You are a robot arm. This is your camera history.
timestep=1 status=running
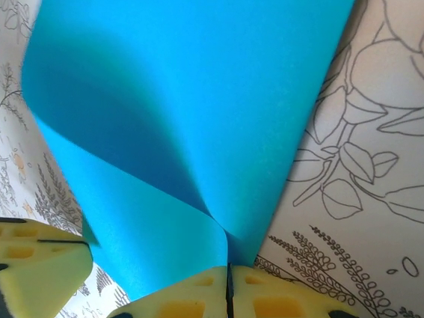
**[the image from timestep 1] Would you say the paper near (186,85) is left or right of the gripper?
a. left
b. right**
a

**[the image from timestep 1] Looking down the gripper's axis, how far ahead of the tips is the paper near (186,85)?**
1.2 centimetres.

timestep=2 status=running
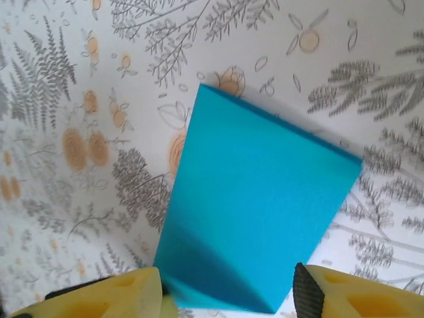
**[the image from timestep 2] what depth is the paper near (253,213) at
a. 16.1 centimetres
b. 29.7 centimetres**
a

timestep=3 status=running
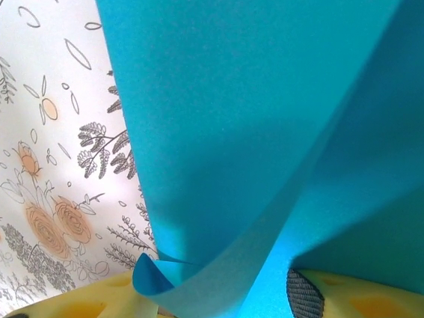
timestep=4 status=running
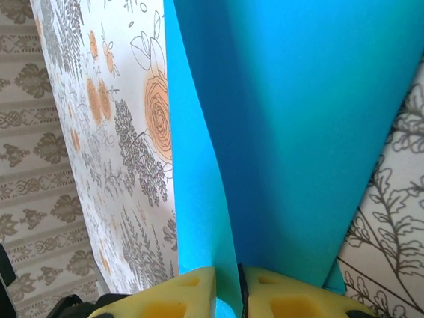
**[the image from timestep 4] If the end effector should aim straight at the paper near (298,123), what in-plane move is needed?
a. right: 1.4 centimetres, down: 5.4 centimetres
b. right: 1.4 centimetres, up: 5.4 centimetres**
b

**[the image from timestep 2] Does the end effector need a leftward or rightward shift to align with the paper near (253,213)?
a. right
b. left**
a

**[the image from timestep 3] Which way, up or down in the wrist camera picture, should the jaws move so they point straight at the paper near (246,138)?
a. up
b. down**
a

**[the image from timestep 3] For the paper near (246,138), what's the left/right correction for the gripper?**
Right: 0.4 centimetres.

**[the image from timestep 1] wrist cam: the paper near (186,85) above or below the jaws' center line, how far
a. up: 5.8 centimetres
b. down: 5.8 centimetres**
a

